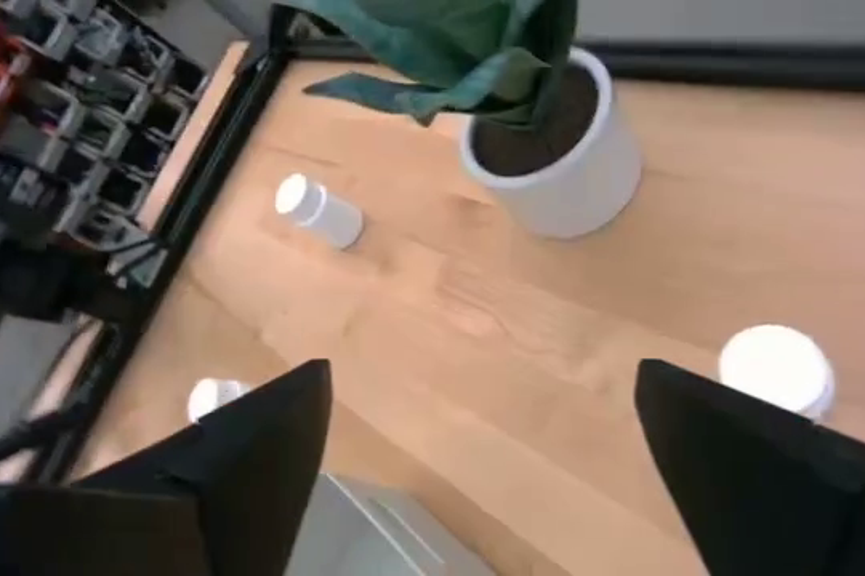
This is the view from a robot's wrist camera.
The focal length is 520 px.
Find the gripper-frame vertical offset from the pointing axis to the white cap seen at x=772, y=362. 3.8 centimetres down
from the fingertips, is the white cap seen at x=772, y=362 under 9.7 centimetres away No
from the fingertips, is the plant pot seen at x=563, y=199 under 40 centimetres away Yes
